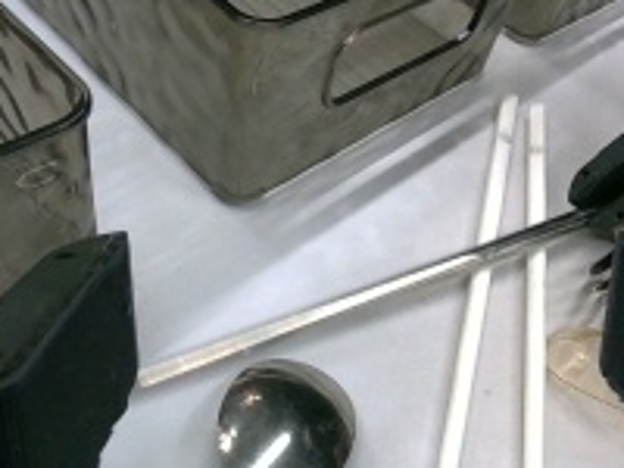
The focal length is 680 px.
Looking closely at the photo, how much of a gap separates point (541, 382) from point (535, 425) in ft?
0.05

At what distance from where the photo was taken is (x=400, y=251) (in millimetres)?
237

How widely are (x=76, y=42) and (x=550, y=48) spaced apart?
22.0 cm

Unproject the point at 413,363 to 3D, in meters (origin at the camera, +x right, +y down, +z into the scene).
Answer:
(0.031, 0.040, 0.209)

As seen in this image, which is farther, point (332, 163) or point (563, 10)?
point (563, 10)

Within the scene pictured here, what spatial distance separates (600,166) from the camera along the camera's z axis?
24.5cm

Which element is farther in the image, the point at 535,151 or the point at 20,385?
the point at 535,151

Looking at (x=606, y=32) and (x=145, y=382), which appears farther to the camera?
(x=606, y=32)

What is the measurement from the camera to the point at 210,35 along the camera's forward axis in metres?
0.19

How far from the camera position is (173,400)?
19.0 cm

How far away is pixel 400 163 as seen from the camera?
0.863ft

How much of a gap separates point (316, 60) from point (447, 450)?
12.0cm

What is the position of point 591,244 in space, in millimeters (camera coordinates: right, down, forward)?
(105, 4, 252)

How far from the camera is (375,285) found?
8.84 inches

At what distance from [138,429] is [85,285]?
4.52 inches

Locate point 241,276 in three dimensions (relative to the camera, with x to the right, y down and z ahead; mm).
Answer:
(-23, 14, 219)

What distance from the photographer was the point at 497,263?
0.788 ft

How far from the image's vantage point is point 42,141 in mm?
142

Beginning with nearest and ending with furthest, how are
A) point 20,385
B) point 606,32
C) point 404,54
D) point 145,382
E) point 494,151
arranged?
point 20,385, point 145,382, point 494,151, point 404,54, point 606,32

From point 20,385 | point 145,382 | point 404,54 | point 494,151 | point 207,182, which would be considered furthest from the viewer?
point 404,54

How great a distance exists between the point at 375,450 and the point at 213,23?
0.13 m

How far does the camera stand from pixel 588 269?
0.24 m
